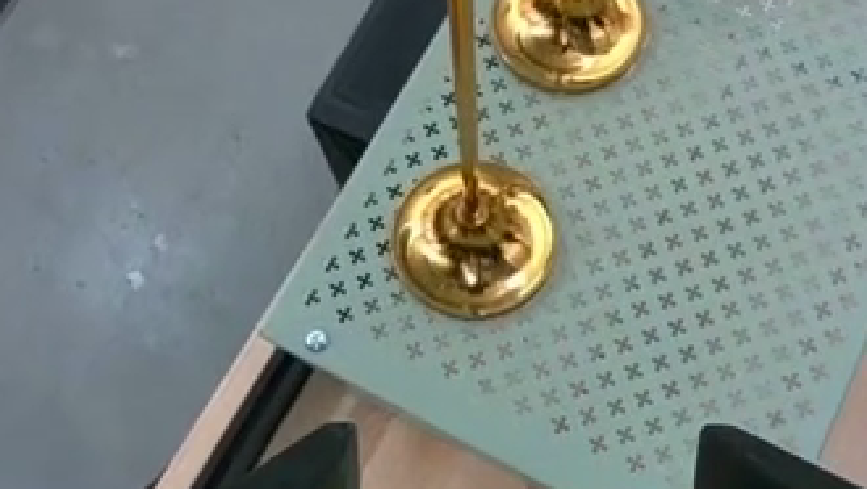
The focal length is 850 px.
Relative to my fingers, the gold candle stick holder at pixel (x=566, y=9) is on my right.
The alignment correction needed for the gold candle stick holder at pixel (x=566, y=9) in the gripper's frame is 3.7 centimetres right and 5.3 centimetres up.
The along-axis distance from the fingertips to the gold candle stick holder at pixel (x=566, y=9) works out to 28.8 centimetres.
